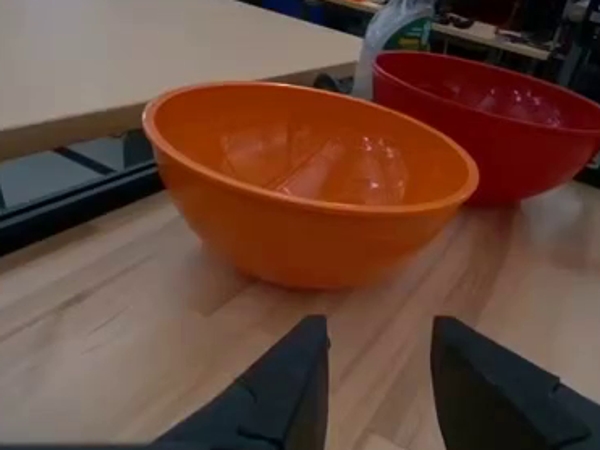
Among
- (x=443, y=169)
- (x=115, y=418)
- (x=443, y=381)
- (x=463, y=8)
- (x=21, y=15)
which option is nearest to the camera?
(x=443, y=381)

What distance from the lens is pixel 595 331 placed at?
1.209 feet

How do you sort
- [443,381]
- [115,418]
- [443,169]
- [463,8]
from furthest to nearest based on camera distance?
[463,8], [443,169], [115,418], [443,381]

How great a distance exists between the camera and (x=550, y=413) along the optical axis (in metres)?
0.06

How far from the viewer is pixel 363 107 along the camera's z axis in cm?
43.1

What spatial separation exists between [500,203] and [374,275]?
0.24 metres

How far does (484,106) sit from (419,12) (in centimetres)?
14.4

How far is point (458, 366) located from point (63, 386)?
23.4 centimetres

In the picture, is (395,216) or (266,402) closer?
(266,402)

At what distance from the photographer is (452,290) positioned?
0.39 meters

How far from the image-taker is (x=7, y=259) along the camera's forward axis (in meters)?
0.35

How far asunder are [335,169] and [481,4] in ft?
11.38

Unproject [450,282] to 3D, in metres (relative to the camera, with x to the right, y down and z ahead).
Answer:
(0.117, 0.045, 0.398)

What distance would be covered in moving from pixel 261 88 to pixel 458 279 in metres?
0.22

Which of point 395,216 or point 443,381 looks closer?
point 443,381

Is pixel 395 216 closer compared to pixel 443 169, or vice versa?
pixel 395 216

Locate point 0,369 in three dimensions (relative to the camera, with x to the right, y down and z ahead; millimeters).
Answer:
(-148, 72, 267)

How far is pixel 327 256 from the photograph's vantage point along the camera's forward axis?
297mm

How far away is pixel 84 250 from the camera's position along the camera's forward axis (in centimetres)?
36.6

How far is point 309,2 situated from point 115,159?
2.99 m

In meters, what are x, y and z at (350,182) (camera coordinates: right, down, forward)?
(0.041, -0.034, 0.424)

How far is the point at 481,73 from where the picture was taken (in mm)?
625

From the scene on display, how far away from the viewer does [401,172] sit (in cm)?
41.1
